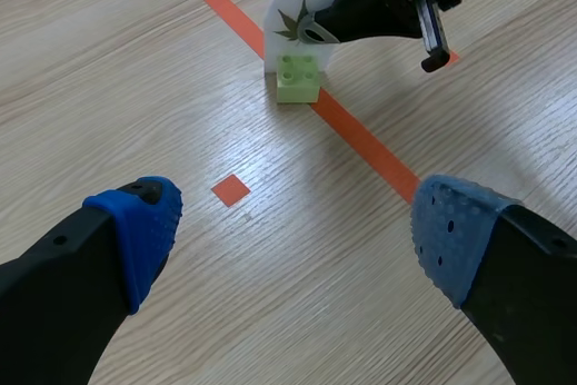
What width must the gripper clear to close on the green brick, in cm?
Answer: 3.1 centimetres
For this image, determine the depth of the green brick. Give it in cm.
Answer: 32.0 centimetres
